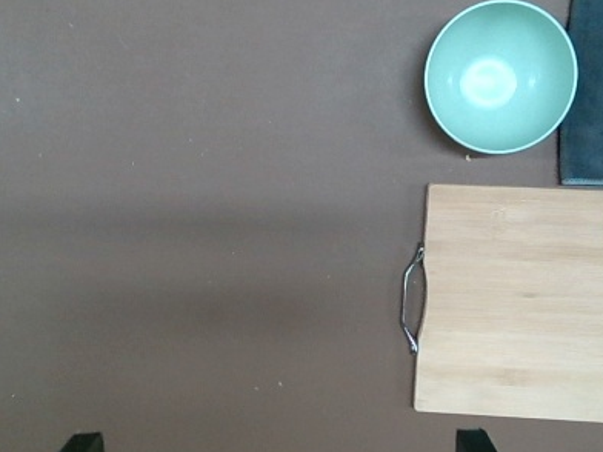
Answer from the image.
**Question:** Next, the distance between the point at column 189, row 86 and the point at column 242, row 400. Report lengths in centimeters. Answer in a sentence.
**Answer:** The estimated distance from the point at column 242, row 400 to the point at column 189, row 86 is 33.3 centimeters.

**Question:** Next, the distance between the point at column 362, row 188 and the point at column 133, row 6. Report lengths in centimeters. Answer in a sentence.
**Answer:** The estimated distance from the point at column 133, row 6 to the point at column 362, row 188 is 28.9 centimeters.

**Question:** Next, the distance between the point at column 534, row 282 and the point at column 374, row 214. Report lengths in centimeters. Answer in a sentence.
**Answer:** The estimated distance from the point at column 374, row 214 to the point at column 534, row 282 is 17.2 centimeters.

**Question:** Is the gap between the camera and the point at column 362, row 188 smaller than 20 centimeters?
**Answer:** Nope.

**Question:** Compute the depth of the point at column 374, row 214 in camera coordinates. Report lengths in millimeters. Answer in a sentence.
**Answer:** From the lens, the point at column 374, row 214 is about 599 millimeters away.

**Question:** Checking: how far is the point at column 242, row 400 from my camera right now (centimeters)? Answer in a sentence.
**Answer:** Looking through the camera, the point at column 242, row 400 is about 64.3 centimeters away.

